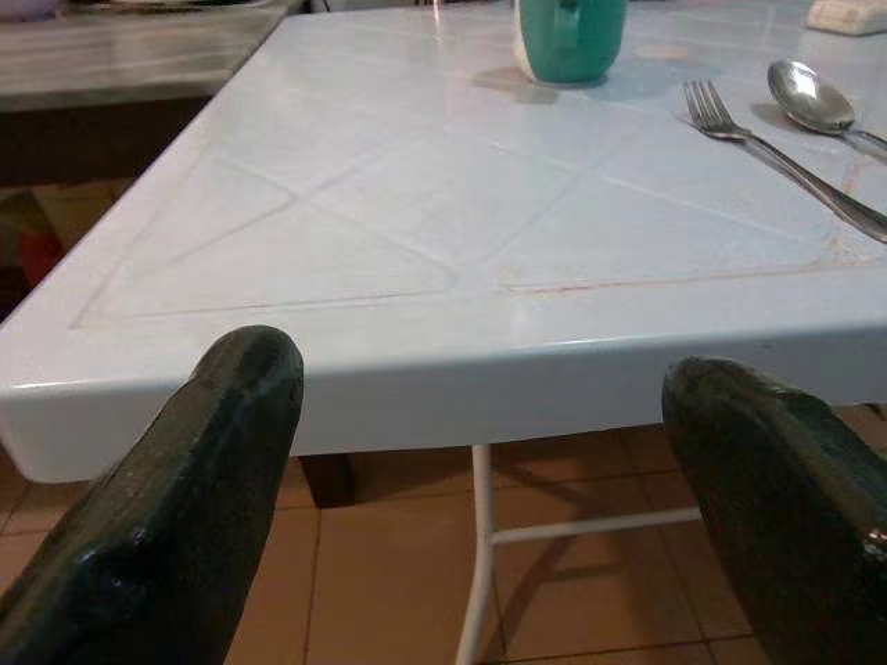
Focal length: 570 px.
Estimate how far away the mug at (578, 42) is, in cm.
41.4
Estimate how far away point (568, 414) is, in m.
0.18
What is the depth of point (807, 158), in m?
0.28
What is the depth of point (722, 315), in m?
0.18
